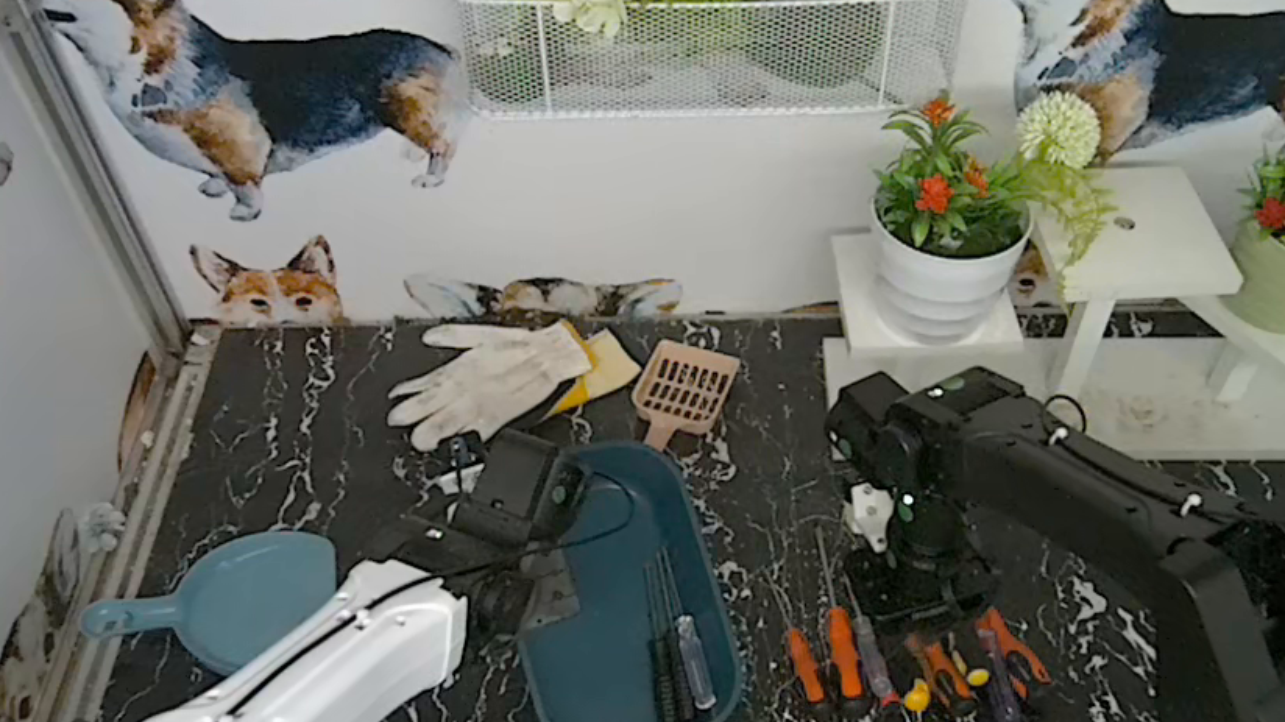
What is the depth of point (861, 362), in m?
1.196
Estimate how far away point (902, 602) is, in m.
0.855
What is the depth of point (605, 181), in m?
1.141
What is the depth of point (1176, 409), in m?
1.148
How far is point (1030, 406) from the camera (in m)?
0.723
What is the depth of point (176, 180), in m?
1.125
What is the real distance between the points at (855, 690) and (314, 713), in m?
0.527
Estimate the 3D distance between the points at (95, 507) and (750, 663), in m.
0.649
